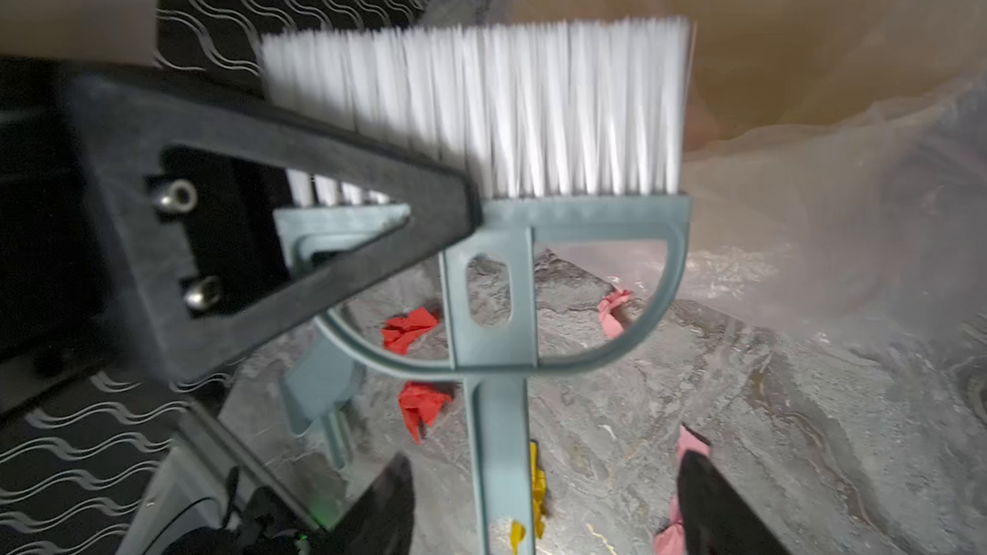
Q1. What depth would a depth sensor at the camera report for the brush near column 550, row 108? Reply in plain English.
A1. The camera is 0.099m from the brush near column 550, row 108.

Q2. Please tell me if, in the camera image, the end effector must shift up or down to be aimed at the brush near column 550, row 108. Reply in plain English.
A2. In the picture, up.

Q3. Where is the brush near column 550, row 108 left-right relative to the gripper fingers, and how far? Reply in plain English.
A3. 0.002m right.

